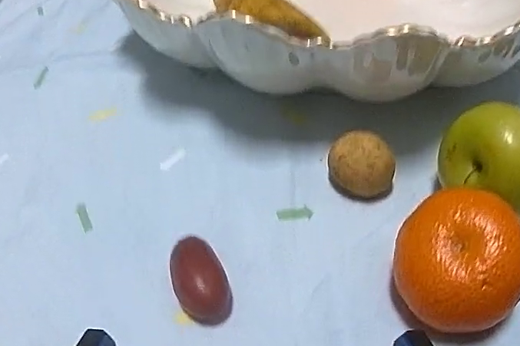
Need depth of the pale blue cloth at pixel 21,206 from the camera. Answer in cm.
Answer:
approximately 20 centimetres
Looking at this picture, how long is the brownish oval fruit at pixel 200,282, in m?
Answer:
approximately 0.03 metres
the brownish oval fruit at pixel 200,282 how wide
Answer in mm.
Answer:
approximately 19 millimetres
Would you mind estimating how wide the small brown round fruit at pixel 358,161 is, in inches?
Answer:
approximately 1 inch
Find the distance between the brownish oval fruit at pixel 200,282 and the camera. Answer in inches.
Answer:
approximately 6 inches
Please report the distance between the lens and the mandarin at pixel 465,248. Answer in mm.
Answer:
approximately 130 millimetres
